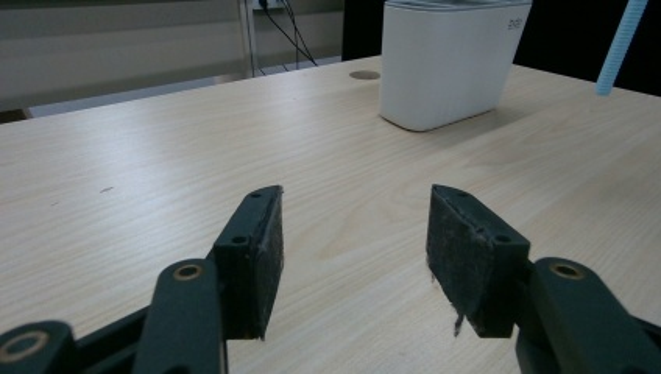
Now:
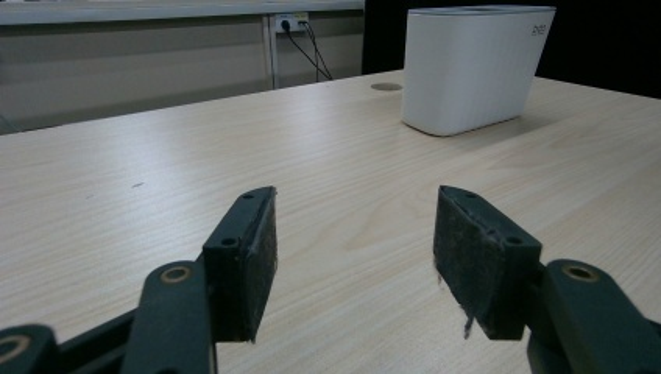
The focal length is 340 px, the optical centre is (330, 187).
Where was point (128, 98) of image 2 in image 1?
[97, 80]
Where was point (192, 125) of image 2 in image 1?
[164, 119]
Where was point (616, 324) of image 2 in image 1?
on the gripper
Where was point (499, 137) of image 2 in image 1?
[475, 132]
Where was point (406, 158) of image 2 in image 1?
[383, 155]
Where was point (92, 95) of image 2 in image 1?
[57, 76]
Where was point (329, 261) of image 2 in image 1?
[305, 270]
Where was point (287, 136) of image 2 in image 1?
[263, 132]
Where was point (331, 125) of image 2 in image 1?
[308, 119]
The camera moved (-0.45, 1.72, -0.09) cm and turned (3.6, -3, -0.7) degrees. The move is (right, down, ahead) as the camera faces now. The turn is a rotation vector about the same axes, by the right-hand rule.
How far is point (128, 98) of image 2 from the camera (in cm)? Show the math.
In image 1: (97, 80)
Lens distortion: small
Without the rotation = (97, 80) rotated by (-3.6, 3, 0.7) degrees = (127, 104)
Shift in y = 104 - 98 = 6 px, too small to triangulate
Depth ≈ 132.9 cm
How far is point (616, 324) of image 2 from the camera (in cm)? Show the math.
In image 1: it moves with the camera, so can't triangulate
Depth ≈ 5.3 cm
